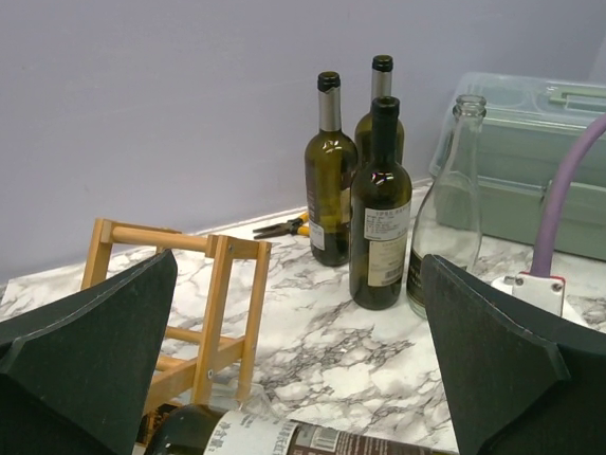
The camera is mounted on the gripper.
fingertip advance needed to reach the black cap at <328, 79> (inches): 14.3
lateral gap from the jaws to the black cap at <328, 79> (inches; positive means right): 0.8
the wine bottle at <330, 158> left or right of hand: right
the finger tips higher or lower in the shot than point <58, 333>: higher
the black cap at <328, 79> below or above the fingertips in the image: above
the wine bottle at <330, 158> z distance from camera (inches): 21.6
